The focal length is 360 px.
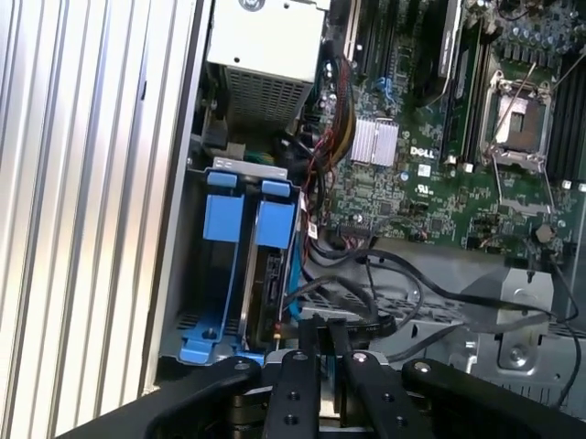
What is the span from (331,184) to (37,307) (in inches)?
11.99

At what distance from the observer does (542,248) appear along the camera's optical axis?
393 millimetres

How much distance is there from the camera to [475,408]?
3.35 inches

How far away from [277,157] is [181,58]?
0.513 ft

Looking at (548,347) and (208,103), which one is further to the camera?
(548,347)

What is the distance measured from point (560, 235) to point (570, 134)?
4.35 inches

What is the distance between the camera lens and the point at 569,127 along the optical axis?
1.284ft

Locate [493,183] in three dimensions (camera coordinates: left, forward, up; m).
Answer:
(-0.216, 0.388, 0.044)

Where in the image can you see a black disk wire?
(356,323)

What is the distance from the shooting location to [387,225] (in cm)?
37.1

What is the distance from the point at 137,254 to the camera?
0.355 meters

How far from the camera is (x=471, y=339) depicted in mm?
239

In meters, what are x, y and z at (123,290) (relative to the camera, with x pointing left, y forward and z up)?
(0.165, 0.353, -0.065)

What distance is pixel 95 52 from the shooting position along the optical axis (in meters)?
0.346

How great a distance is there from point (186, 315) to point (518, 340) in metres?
0.278

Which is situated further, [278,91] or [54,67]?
[54,67]

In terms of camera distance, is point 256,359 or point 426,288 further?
point 426,288

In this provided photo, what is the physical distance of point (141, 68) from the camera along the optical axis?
0.355 meters
